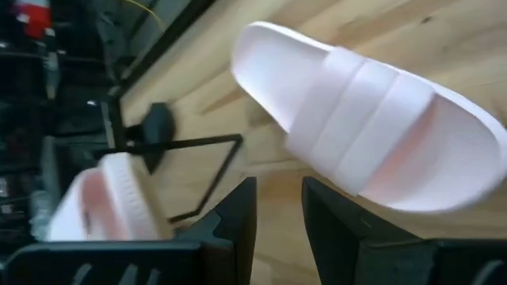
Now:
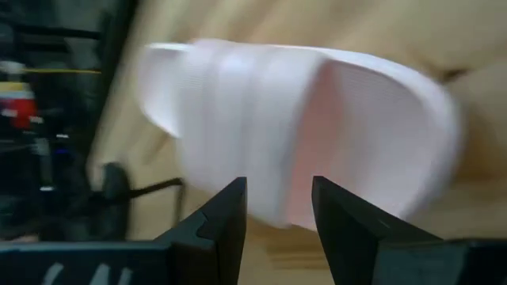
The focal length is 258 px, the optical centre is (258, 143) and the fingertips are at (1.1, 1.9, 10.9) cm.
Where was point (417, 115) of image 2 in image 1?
[487, 151]
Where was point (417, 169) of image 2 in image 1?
[467, 186]
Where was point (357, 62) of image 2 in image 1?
[457, 102]
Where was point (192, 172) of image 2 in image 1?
[292, 145]
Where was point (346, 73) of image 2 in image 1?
[443, 106]
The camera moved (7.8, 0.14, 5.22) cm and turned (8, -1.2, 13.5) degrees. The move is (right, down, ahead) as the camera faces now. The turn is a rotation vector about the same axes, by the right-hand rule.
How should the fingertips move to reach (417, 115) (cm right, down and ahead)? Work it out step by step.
Same point in image 1: (487, 151)
Lens distortion: small
With the camera's turn undone = (487, 151) rotated by (-8, 1.2, -13.5) degrees = (496, 132)
Shift in x = 496 − 417 = 79 px
Pixels from centre = 496 − 258 = 238 px
Depth = (focal length × move right − pixels from centre × move ahead) ÷ shift = (258 × 7.8 − 238 × 5.22) ÷ 79 = (2012.4 − 1242.36) ÷ 79 = 770.04 ÷ 79 = 9.7 cm
Right of the camera = (x − centre x) × depth ÷ focal length = (417 − 258) × 9.7 ÷ 258 = 6.0 cm
Down from the camera = (y − centre y) × depth ÷ focal length = (115 − 143) × 9.7 ÷ 258 = -1.1 cm
From the fingertips = (right, down, depth) − fingertips = (6.0, -1.1, 9.7) − (1.1, 1.9, 10.9) = (4.9, -3.0, -1.2) cm
Would closing now pinch that exact spot? no
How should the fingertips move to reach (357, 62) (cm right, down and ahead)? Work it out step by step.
Same point in image 1: (457, 102)
Lens distortion: small
With the camera's turn undone = (457, 102) rotated by (-8, 1.2, -13.5) degrees = (450, 92)
Shift in x = 450 − 357 = 93 px
Pixels from centre = 450 − 258 = 192 px
Depth = (focal length × move right − pixels from centre × move ahead) ÷ shift = (258 × 7.8 − 192 × 5.22) ÷ 93 = (2012.4 − 1002.24) ÷ 93 = 1010.16 ÷ 93 = 10.9 cm
Right of the camera = (x − centre x) × depth ÷ focal length = (357 − 258) × 10.9 ÷ 258 = 4.2 cm
Down from the camera = (y − centre y) × depth ÷ focal length = (62 − 143) × 10.9 ÷ 258 = -3.4 cm
From the fingertips = (right, down, depth) − fingertips = (4.2, -3.4, 10.9) − (1.1, 1.9, 10.9) = (3.1, -5.3, 0.0) cm
Would closing now pinch that exact spot? no
